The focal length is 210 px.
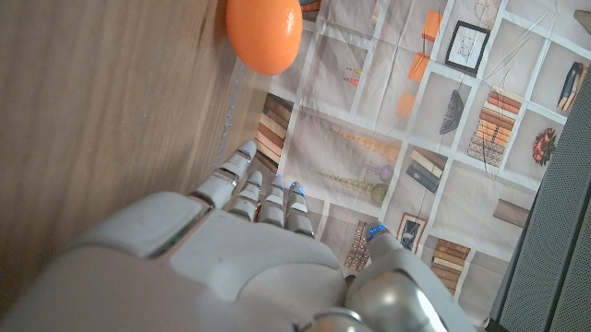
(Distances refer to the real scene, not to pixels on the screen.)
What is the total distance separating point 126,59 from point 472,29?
750 millimetres

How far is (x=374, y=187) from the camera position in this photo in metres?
0.576

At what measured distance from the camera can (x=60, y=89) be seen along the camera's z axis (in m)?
0.080

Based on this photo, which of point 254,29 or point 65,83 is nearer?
point 65,83

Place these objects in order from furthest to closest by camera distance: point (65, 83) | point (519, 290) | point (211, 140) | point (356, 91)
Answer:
1. point (519, 290)
2. point (356, 91)
3. point (211, 140)
4. point (65, 83)

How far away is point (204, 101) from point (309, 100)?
1.253ft

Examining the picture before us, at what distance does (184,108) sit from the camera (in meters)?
0.169

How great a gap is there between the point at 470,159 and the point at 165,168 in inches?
28.33

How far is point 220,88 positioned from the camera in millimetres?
230

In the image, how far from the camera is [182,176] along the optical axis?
199 mm

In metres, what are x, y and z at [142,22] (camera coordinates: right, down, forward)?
(-0.081, -0.073, 0.108)

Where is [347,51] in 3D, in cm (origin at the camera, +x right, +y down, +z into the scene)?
(12.6, -29.3, 53.6)

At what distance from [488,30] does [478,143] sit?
27.0 centimetres

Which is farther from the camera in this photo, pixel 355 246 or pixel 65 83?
pixel 355 246

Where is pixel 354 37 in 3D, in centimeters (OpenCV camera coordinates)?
(14.2, -32.3, 53.0)

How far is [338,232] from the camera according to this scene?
0.578 meters

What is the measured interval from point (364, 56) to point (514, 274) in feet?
4.883

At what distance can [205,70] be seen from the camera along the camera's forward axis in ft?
0.609

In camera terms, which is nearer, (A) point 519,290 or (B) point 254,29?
(B) point 254,29

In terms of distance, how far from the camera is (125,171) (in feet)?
0.409

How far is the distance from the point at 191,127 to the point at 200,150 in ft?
0.128

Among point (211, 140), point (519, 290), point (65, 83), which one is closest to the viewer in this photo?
point (65, 83)

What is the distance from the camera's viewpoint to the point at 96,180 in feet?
0.350
